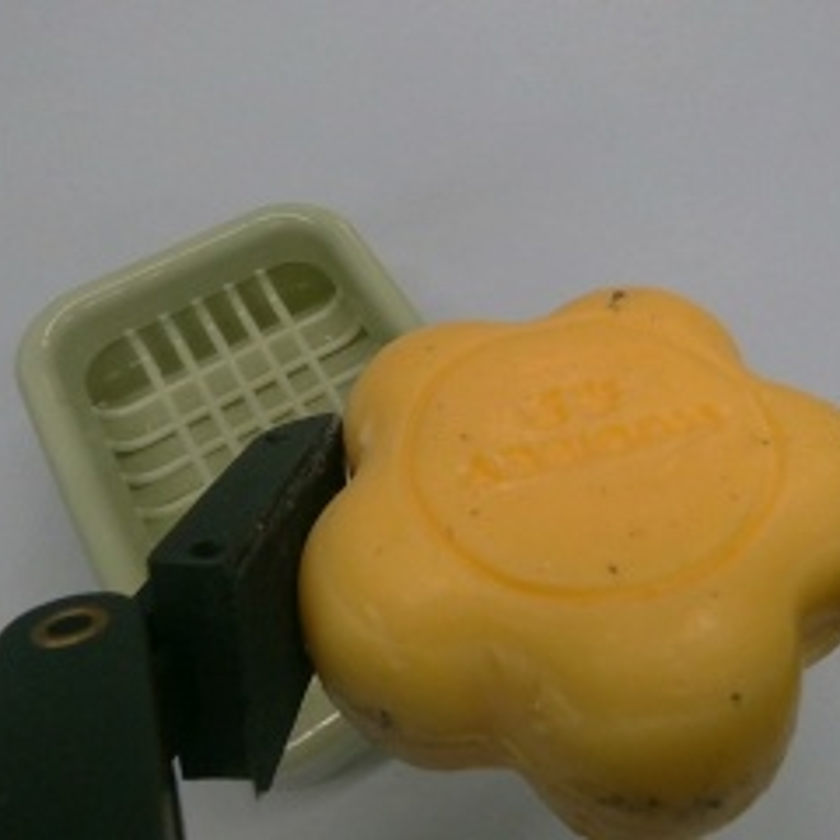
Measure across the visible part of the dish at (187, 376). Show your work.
Actual size ≈ 8.7 cm
Opposite edges: (57, 478), (344, 226)
Size in the image = √((344 − 57)² + (478 − 226)²) = 382 px
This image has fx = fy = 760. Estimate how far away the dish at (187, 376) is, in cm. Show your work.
Distance = focal length × actual size ÷ size in the image = 760 × 8.7 ÷ 382 = 17.3 cm
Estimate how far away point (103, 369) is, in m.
0.186
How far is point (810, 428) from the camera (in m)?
0.076
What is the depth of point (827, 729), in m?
0.173
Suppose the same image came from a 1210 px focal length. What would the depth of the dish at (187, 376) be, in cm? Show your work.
Distance = focal length × actual size ÷ size in the image = 1210 × 8.7 ÷ 382 = 27.6 cm
